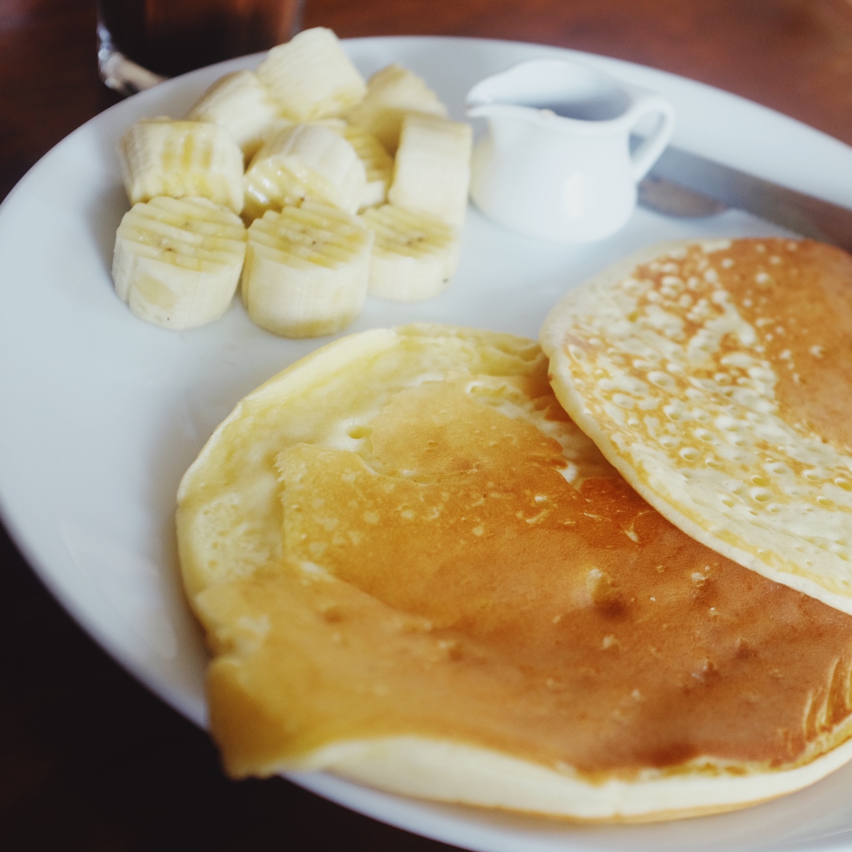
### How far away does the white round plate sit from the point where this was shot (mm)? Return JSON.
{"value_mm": 297}

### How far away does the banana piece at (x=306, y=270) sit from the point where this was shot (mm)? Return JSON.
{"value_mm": 311}

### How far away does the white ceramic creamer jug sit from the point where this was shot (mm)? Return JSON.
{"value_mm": 369}

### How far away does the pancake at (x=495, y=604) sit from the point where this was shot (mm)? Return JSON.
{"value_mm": 262}

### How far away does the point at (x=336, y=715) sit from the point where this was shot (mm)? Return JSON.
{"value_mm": 229}

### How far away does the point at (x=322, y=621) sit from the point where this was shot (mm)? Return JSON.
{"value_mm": 249}

